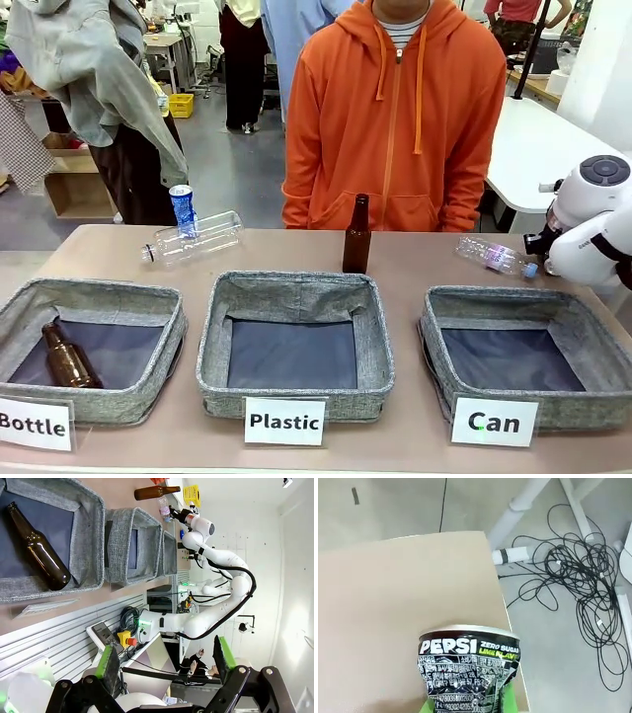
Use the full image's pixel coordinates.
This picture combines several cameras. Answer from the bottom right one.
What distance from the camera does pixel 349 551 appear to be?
0.555 ft

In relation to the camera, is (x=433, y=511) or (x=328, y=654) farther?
(x=433, y=511)

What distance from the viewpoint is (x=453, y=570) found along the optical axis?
7.12 inches

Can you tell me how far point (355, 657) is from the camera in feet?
0.51

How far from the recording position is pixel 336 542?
3.311 ft

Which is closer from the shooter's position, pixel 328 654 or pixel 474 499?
pixel 328 654

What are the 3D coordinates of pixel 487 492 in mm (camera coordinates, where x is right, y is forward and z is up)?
(57, 1232, 458)

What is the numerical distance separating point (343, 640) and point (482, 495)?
1.17 m

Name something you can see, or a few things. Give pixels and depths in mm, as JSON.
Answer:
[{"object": "dark can", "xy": [469, 683], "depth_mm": 119}]

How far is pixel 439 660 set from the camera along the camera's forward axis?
12.3 centimetres

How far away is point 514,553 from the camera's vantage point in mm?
1168

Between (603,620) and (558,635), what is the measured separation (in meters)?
0.26

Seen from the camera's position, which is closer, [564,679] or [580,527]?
[564,679]

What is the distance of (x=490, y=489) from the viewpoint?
124.1 cm

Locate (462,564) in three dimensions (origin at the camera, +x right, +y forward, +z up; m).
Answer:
(-0.008, 0.184, 0.020)

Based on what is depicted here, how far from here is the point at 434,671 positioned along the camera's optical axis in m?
0.12

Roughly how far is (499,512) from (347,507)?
0.64 m

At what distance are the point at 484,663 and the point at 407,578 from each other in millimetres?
79
